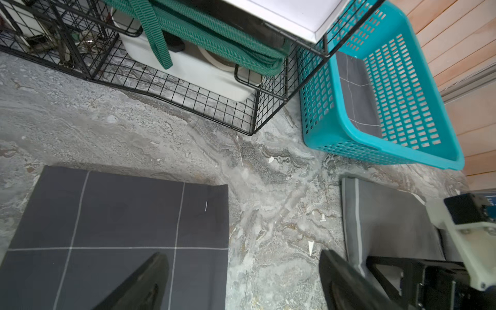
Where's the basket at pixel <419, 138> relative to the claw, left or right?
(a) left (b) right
(b)
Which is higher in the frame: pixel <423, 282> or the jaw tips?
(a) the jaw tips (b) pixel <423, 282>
(a)
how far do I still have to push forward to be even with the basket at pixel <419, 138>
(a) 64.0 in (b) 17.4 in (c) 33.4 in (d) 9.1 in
(d)
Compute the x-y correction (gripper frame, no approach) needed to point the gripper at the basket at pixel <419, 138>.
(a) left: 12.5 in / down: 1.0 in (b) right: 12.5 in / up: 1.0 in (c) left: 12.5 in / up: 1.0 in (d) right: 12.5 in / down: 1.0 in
(d)
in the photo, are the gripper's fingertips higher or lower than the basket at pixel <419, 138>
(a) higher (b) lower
(b)
